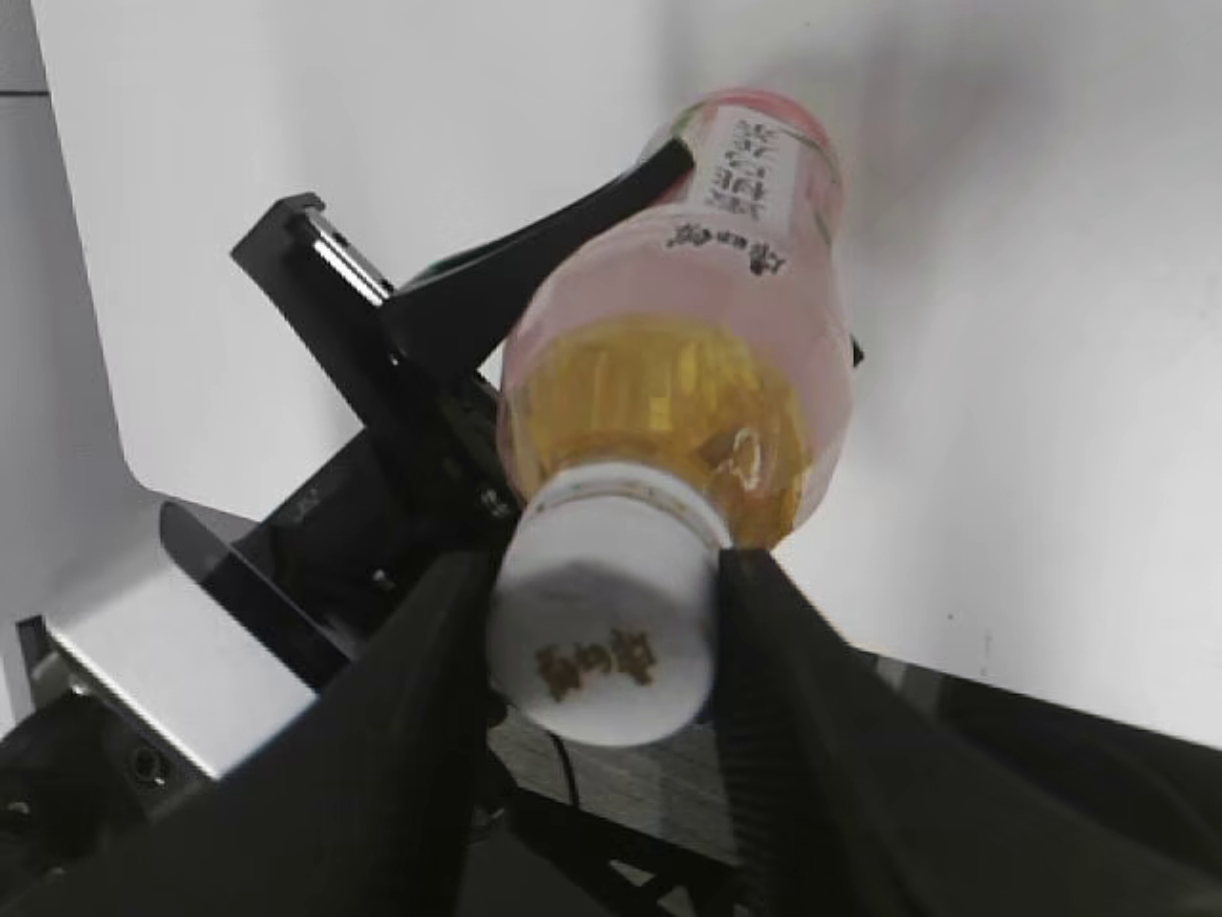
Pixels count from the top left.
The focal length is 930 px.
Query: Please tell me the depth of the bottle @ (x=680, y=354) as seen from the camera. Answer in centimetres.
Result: ~13.9 centimetres
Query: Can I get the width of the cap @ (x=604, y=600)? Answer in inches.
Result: ~1.0 inches
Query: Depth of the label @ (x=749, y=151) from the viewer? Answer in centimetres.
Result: ~22.8 centimetres
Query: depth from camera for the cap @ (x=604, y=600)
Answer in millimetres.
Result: ~110 millimetres
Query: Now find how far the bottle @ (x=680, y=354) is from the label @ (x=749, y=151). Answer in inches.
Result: ~4.2 inches
